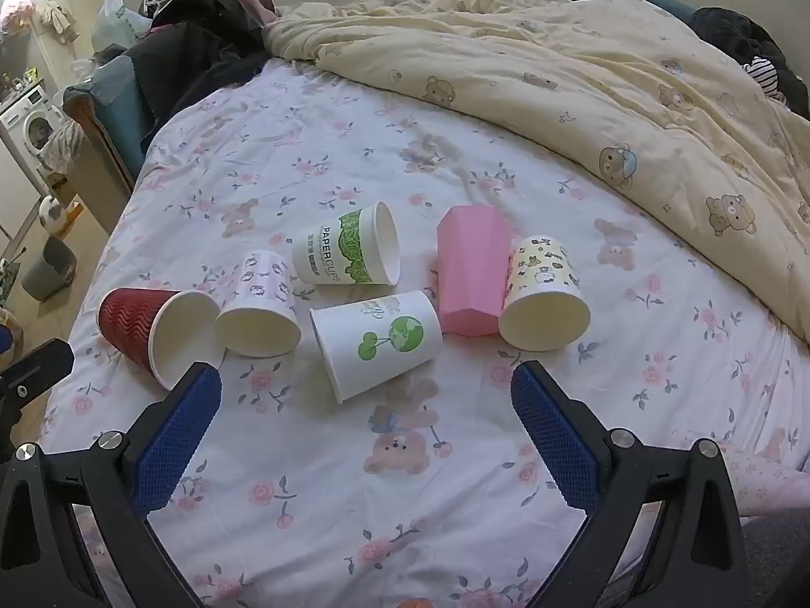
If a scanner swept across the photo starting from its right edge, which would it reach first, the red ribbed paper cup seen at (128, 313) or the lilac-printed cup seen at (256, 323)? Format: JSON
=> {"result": "the lilac-printed cup"}
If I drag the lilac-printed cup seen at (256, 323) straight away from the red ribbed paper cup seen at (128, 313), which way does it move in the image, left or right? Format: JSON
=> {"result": "right"}
